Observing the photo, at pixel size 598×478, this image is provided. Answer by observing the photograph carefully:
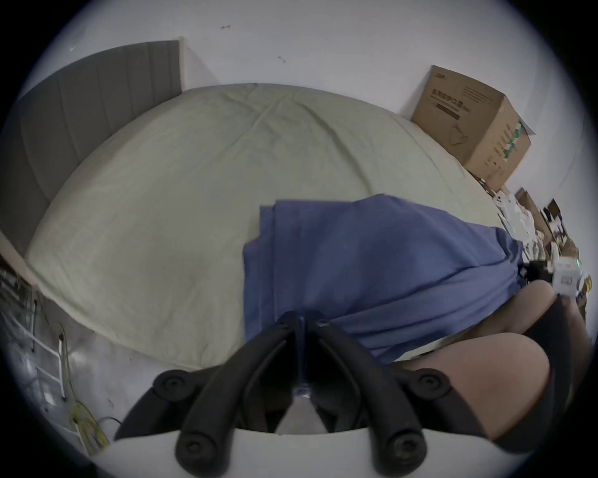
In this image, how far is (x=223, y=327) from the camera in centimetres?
11.6

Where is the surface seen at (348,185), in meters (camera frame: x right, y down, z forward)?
(0.067, -0.075, 0.230)

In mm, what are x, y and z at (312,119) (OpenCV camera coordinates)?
(32, -295, 371)

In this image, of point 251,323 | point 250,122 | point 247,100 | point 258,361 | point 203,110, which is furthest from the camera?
point 247,100

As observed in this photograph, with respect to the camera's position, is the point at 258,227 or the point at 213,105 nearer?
the point at 258,227

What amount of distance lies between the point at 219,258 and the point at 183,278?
0.037 m

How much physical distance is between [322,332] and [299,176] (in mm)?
193

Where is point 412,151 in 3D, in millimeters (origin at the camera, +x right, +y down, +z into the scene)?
(329, -256, 404)

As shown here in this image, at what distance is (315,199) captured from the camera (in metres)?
0.202

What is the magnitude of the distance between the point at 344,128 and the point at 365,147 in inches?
3.79

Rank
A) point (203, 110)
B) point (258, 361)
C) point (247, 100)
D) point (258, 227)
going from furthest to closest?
point (247, 100) → point (203, 110) → point (258, 227) → point (258, 361)

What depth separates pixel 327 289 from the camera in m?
0.138

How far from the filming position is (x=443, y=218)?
231mm

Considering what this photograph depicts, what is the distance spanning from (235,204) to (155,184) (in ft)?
0.428

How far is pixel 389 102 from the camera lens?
2.731 ft

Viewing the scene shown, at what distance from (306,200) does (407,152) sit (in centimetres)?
38.1

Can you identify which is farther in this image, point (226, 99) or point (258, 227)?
point (226, 99)

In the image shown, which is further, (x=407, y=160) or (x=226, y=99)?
(x=226, y=99)

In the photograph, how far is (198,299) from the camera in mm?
123

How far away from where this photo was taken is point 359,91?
79.7 centimetres

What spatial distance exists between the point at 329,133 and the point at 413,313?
356 millimetres

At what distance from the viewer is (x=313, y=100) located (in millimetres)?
529

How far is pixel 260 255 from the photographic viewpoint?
15.2 cm
